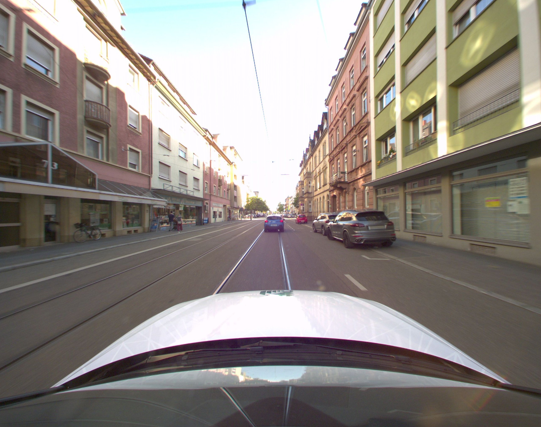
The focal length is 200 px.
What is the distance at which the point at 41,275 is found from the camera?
549 cm

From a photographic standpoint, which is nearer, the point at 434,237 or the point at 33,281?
the point at 33,281

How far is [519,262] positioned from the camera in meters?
5.59

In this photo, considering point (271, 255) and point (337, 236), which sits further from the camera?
point (337, 236)

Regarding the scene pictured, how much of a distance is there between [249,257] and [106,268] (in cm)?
423

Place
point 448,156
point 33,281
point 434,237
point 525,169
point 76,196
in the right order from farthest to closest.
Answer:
point 76,196 → point 434,237 → point 448,156 → point 525,169 → point 33,281

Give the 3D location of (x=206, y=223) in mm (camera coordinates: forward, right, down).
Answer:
(32579, -10143, 1577)

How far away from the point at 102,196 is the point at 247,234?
900cm

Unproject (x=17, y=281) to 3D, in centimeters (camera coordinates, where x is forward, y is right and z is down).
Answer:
(516, -627, 166)

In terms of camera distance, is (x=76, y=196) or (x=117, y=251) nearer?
(x=117, y=251)

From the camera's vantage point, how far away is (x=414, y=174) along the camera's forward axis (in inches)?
392

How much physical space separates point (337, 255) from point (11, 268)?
10298mm

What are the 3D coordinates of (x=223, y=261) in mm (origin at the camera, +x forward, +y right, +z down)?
(6675, -1521, 1549)

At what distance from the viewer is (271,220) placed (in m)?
16.9

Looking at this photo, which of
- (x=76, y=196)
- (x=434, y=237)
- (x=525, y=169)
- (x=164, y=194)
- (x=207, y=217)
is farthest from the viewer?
(x=207, y=217)

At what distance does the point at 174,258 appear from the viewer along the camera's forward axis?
733cm

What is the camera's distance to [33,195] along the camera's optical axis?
31.8 feet

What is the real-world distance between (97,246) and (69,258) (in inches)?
98.8

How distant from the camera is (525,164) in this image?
5.50m

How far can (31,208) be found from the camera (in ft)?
31.7

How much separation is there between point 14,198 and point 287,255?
12401mm

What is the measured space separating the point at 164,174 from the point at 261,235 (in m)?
12.9

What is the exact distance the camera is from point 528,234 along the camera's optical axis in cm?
546
